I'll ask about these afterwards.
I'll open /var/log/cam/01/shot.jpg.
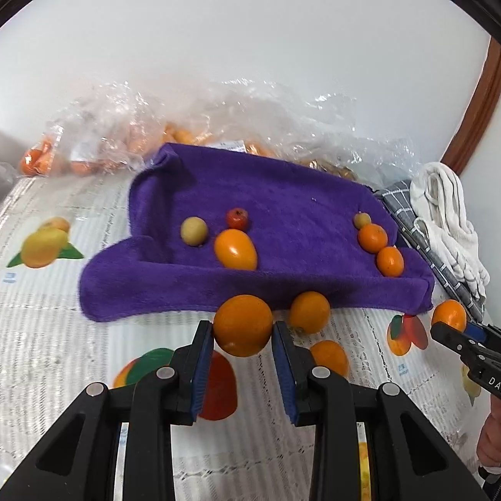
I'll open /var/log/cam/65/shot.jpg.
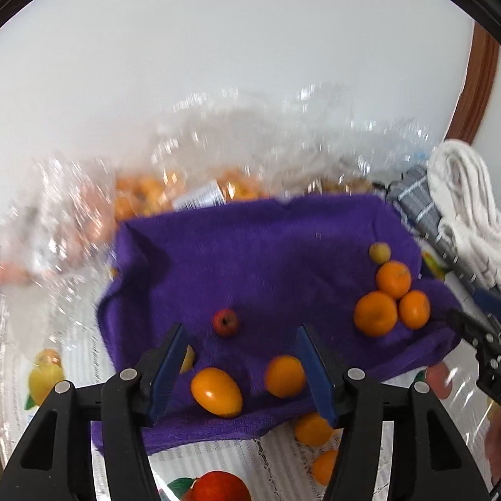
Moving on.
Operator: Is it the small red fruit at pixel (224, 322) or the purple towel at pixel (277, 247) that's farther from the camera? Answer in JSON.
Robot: {"answer": "purple towel"}
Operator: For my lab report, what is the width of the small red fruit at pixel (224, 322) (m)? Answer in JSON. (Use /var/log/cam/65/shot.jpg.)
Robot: {"answer_m": 0.021}
